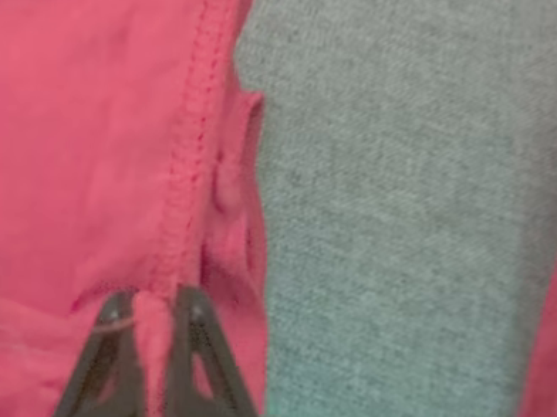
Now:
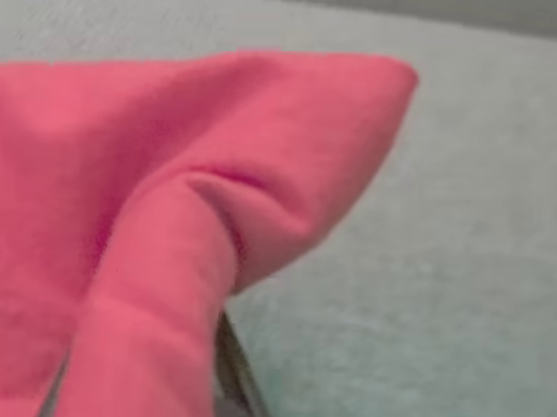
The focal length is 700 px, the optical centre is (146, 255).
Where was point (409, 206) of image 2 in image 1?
out of view
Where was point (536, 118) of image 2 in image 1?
out of view
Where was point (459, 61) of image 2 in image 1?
out of view
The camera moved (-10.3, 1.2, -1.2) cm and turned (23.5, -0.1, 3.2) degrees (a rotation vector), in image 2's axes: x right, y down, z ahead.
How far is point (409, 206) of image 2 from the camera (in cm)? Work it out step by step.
In image 1: out of view, so can't triangulate
Estimated depth ≈ 18.0 cm
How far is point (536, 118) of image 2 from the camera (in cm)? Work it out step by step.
In image 1: out of view, so can't triangulate
Estimated depth ≈ 21.9 cm
